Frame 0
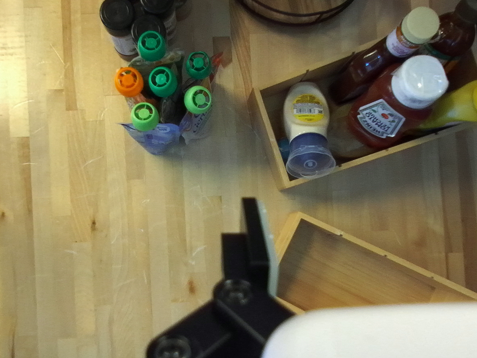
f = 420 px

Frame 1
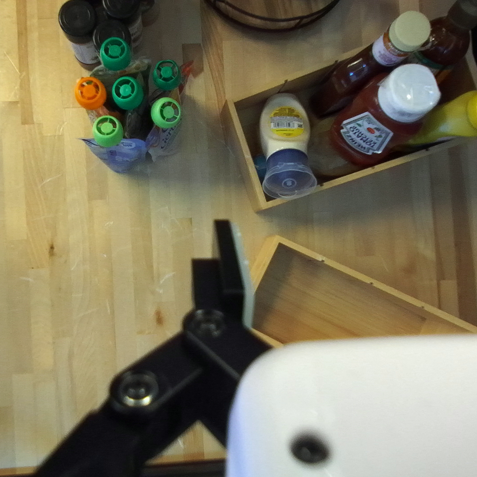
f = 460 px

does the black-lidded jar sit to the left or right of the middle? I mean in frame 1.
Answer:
left
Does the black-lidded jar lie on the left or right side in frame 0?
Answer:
left
